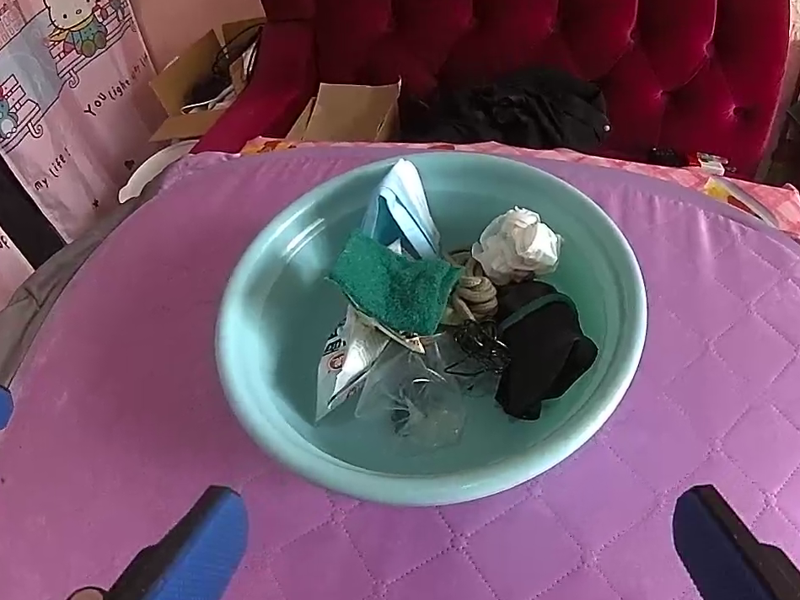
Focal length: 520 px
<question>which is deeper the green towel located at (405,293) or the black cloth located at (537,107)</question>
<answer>The black cloth is further away.</answer>
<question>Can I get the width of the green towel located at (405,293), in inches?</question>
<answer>I'd estimate 2.8 in.</answer>
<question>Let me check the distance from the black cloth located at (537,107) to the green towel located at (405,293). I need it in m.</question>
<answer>Around 0.772 m.</answer>
